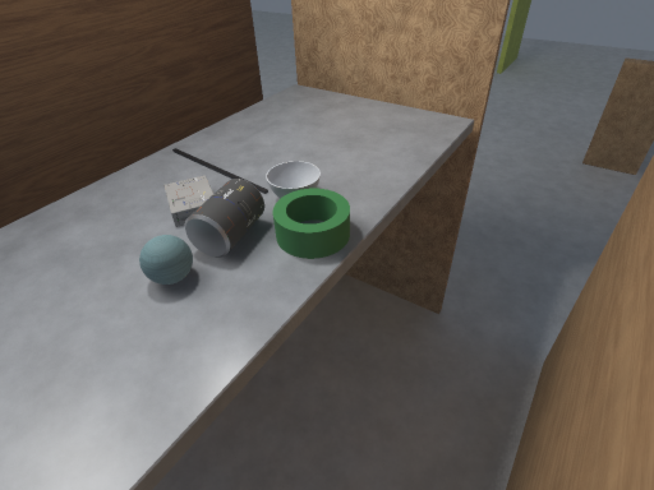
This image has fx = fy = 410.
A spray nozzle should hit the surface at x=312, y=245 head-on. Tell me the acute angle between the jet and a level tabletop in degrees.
0 degrees
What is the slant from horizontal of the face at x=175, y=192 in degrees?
0 degrees
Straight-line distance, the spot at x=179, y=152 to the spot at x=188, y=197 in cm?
23 cm
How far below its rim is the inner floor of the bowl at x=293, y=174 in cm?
4 cm
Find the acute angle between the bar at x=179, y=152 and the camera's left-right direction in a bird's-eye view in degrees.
39 degrees
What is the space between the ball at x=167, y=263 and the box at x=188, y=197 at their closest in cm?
9 cm
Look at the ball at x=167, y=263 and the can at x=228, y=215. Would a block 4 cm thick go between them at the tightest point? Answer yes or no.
no
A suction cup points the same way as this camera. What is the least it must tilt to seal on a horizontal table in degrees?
50 degrees
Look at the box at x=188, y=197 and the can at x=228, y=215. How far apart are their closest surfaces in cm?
1 cm
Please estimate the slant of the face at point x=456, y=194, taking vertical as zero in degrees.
0 degrees
